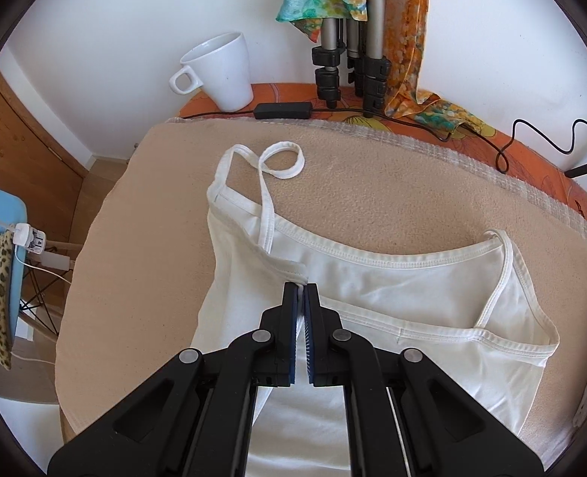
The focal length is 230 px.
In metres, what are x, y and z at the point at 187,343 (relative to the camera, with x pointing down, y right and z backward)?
(0.085, -0.085, -0.159)

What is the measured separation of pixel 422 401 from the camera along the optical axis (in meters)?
0.043

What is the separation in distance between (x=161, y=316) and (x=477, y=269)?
0.244m

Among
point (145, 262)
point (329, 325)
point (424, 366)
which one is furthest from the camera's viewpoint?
point (145, 262)

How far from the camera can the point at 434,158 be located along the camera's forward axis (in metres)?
0.176

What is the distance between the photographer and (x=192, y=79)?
0.202 meters

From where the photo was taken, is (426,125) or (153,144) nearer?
(426,125)

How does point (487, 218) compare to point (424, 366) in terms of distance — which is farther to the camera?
point (487, 218)

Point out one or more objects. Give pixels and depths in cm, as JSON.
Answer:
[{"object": "beige blanket", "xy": [370, 174], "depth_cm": 18.2}]

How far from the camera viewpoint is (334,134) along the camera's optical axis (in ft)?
0.671

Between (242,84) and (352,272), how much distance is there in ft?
0.838

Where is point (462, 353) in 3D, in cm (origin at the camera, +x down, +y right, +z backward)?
(7.0, 10.1, -9.8)

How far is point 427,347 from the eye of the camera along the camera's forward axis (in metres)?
0.112

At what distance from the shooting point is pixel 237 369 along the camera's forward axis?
5.9 cm

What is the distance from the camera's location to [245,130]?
23.0 cm

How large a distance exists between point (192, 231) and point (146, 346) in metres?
0.119

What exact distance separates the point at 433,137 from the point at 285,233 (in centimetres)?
18.1

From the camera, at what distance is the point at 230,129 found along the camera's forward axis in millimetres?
236
